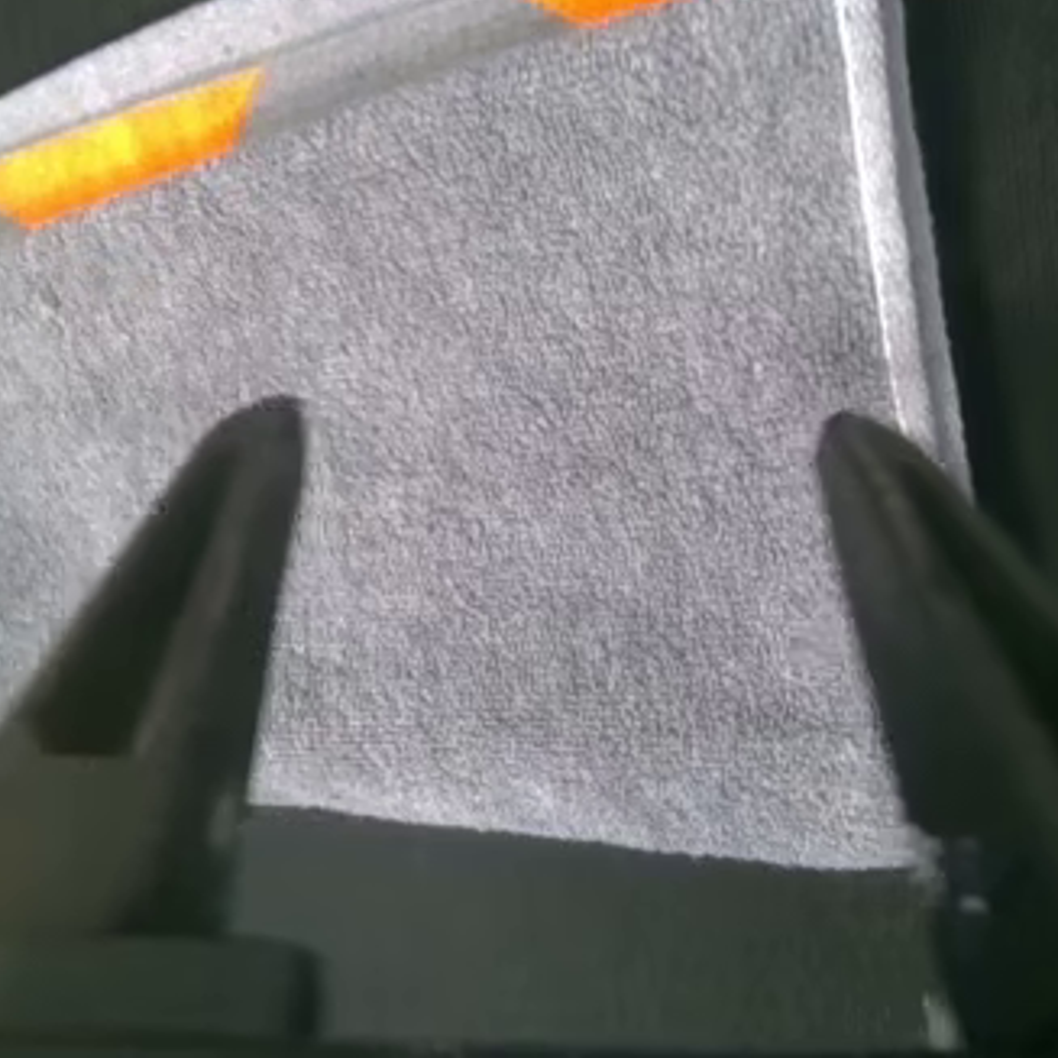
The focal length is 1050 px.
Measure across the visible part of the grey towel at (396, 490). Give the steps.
Real size ≈ 16.4 cm
Endpoints: (286, 133), (500, 825)
Apparent size = sqrt((500 - 286)^2 + (825 - 133)^2) = 724 px
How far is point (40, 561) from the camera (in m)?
0.29
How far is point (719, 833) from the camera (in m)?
0.23
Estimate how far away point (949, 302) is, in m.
0.18
